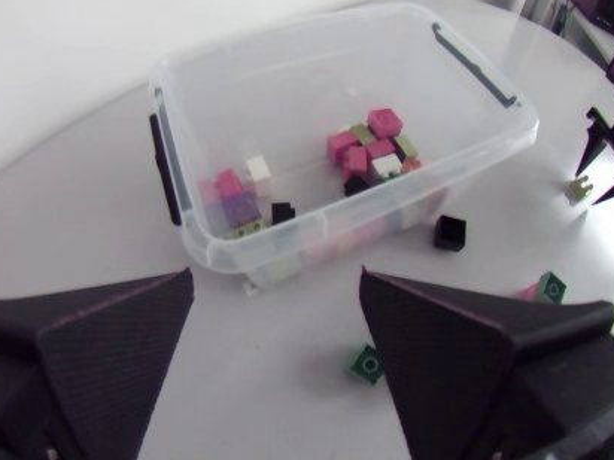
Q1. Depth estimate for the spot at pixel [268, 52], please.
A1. 26.7 centimeters, roughly.

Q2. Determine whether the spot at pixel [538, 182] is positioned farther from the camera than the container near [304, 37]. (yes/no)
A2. yes

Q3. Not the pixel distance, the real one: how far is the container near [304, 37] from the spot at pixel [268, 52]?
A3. I'd say 3.7 centimeters.

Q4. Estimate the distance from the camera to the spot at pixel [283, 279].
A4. It's about 33.5 centimeters away.

